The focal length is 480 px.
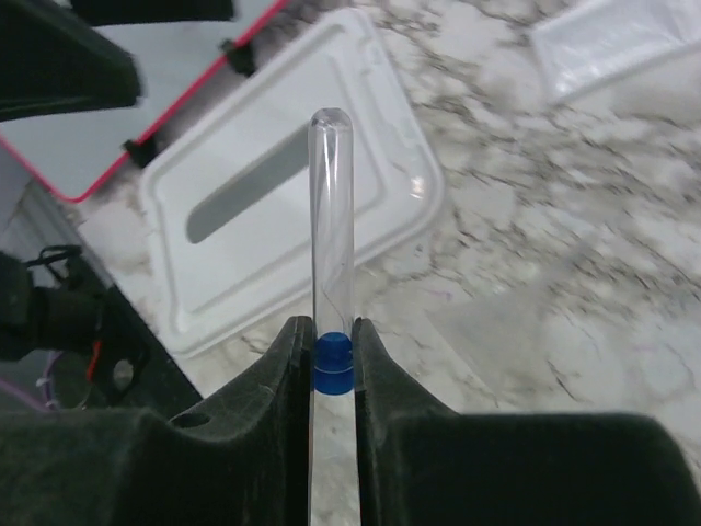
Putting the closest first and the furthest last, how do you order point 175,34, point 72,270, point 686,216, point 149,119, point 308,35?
point 686,216 < point 308,35 < point 175,34 < point 149,119 < point 72,270

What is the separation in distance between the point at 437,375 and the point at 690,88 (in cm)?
21.9

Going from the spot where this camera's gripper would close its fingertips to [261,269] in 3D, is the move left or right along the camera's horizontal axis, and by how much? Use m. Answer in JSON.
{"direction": "left", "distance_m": 0.067}

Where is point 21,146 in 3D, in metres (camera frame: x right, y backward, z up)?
(-0.357, -0.511, 0.126)

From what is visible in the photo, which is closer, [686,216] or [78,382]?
[686,216]

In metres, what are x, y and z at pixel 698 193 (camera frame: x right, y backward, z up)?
(0.184, -0.248, 0.037)

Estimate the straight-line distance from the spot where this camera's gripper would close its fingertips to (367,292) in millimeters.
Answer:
195

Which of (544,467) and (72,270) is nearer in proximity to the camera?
(544,467)

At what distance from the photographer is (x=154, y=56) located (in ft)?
1.470

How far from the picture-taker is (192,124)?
486 millimetres

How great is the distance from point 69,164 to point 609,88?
0.518m

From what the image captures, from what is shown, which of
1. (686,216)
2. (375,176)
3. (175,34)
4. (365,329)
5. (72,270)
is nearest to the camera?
(365,329)

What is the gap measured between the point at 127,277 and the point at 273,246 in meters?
0.214

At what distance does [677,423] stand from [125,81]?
0.279 metres

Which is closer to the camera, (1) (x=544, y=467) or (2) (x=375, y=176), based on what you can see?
(1) (x=544, y=467)

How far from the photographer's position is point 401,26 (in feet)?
1.226

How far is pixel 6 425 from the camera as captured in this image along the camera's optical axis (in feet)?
0.110

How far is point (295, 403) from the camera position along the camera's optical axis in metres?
0.091

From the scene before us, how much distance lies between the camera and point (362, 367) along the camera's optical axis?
0.324 feet

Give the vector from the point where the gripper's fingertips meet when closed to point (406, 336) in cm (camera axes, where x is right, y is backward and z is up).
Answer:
(4.3, -17.1, -3.0)

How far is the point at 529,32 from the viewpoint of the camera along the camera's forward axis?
0.316 metres

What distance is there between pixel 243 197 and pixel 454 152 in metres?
0.183

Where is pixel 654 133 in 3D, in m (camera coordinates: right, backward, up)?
(0.171, -0.265, 0.073)

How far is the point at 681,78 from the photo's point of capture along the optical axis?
26.3 cm

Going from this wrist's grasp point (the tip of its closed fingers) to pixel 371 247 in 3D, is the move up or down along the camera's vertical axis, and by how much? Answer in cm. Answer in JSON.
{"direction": "up", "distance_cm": 3.1}

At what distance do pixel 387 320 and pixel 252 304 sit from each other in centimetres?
11.6

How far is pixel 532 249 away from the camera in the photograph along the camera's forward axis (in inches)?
11.31
